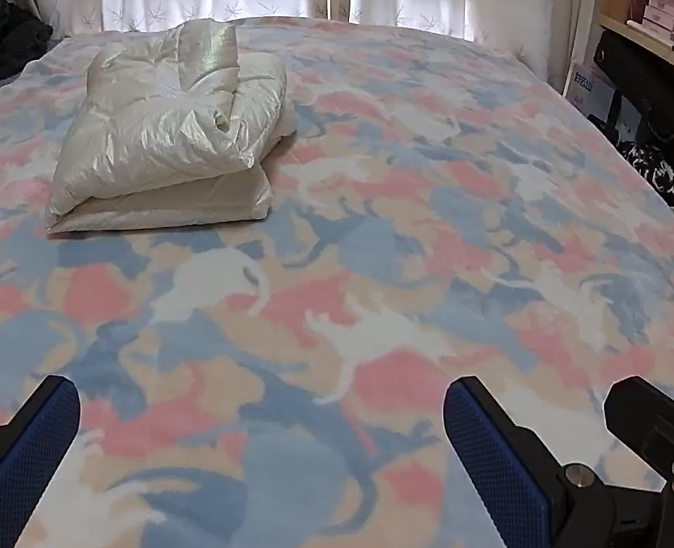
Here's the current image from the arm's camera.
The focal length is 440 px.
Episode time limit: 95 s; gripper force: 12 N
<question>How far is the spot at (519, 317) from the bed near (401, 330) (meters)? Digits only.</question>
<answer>0.146</answer>
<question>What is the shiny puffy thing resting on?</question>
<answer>The patterned bedspread.</answer>
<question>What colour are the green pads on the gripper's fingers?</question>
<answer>They're blue, not green.</answer>
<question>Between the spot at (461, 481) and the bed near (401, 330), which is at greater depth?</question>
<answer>bed near (401, 330)</answer>
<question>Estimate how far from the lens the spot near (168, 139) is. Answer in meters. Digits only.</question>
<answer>0.420</answer>
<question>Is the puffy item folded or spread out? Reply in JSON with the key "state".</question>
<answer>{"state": "folded"}</answer>
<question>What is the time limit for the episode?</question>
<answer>95 s</answer>
